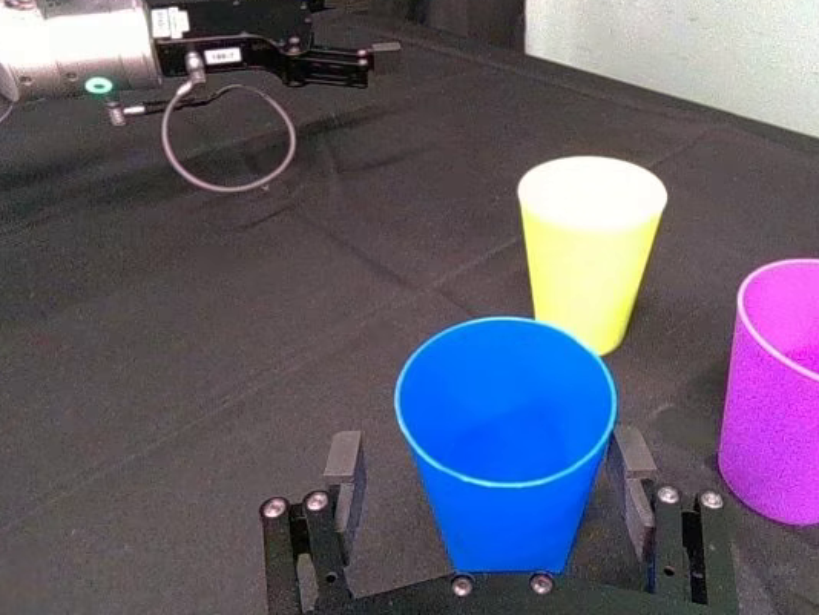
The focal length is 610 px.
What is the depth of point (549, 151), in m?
0.48
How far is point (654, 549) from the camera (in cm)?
14.3
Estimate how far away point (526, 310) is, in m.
0.33
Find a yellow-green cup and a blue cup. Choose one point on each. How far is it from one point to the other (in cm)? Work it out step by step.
Yellow-green cup: at (589, 209), depth ≈ 27.4 cm
Blue cup: at (505, 404), depth ≈ 21.9 cm
Gap in the image plane ≈ 8.7 cm
Depth gap = 27.4 - 21.9 = 5.5 cm
Total distance = sqrt(gap in the image plane^2 + depth gap^2) = sqrt(8.7^2 + 5.5^2) = 10.3 cm
